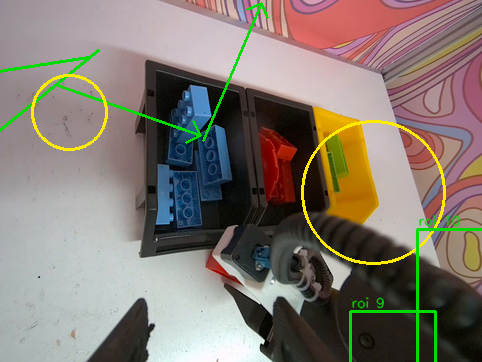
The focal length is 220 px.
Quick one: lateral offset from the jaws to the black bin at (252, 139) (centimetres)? right by 5
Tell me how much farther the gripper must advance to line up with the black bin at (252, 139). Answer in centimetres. 19
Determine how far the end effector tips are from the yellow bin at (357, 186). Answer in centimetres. 38
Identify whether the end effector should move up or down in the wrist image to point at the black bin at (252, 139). up
